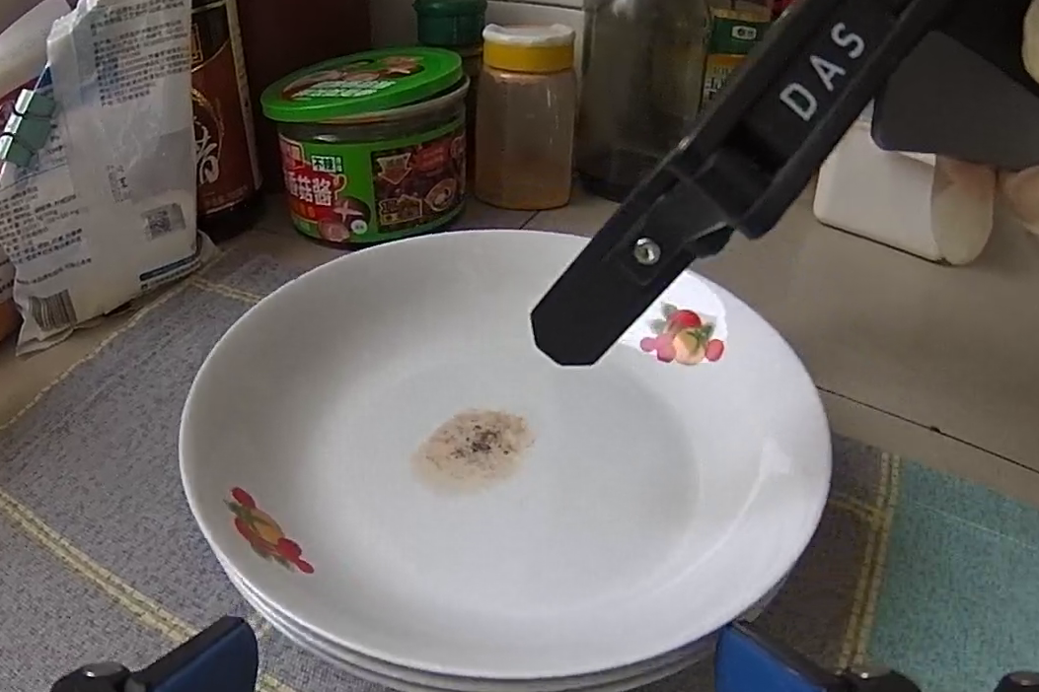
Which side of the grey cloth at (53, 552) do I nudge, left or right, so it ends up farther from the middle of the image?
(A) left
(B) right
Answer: B
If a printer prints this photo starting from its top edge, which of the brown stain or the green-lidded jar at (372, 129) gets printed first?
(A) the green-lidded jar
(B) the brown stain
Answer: A
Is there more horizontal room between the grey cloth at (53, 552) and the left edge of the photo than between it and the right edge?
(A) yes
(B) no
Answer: B
